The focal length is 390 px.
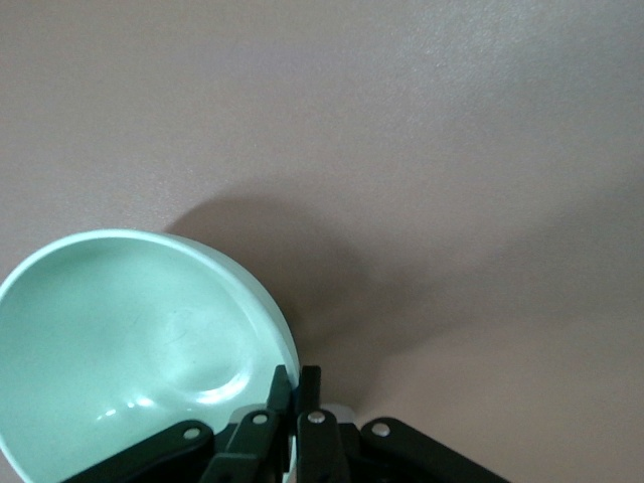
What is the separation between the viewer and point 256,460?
91mm

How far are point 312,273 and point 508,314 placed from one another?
95 millimetres

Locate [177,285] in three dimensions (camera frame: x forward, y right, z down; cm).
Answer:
(18.7, -7.1, 2.0)

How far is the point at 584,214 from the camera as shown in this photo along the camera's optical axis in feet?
0.555

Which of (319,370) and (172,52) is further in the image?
(172,52)

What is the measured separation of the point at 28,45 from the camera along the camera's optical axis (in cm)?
18.5

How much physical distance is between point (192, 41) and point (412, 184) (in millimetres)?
119

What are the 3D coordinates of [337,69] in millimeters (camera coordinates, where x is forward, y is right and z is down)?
(170, 6, -76)

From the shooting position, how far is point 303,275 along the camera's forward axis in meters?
0.190

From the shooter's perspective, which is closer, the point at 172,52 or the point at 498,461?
the point at 172,52

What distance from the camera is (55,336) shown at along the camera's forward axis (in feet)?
0.585

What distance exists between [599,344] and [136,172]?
0.775 feet

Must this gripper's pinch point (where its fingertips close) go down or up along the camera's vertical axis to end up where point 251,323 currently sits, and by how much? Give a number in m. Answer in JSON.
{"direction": "up", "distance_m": 0.021}

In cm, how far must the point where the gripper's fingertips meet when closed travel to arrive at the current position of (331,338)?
3.6

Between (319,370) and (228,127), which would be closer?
(319,370)

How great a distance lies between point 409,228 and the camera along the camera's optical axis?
18.0cm

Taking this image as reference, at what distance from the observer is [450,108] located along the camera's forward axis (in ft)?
0.549

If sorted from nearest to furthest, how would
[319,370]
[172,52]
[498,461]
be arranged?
[319,370]
[172,52]
[498,461]

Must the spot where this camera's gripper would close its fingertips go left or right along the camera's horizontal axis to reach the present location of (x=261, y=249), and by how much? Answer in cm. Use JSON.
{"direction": "left", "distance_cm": 2.0}

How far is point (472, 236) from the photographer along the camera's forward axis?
0.177m

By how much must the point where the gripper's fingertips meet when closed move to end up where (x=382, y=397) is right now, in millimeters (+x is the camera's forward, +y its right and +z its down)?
(35, 41, 19)

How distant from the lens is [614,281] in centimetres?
17.3

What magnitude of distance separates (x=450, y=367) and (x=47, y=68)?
0.801 feet

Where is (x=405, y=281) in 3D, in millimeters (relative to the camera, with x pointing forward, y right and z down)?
(185, 38, 18)

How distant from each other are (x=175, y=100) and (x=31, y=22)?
0.257 feet

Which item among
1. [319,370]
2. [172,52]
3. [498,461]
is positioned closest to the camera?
[319,370]

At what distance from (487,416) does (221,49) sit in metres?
0.217
